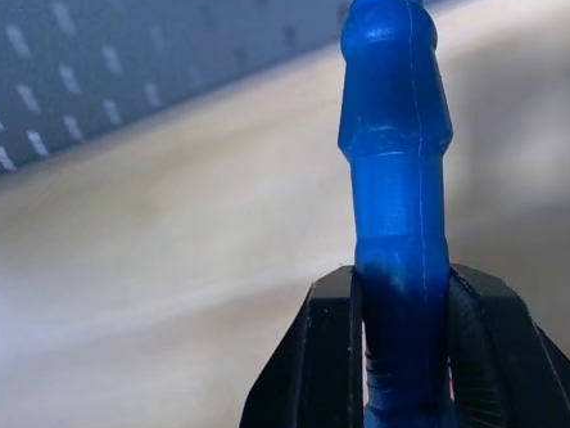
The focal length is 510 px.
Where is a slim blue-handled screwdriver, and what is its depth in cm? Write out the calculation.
Location: (396, 196)
Endpoints: (354, 266), (448, 264)
Apparent size = sqrt((448 - 354)**2 + (266 - 264)**2) = 94 px
Physical size ~ 1.7 cm
Distance = focal length * physical size / apparent size = 510 * 1.7 / 94 = 9.2 cm
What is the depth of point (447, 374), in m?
0.093
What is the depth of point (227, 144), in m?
0.234
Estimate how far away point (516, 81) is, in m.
0.186
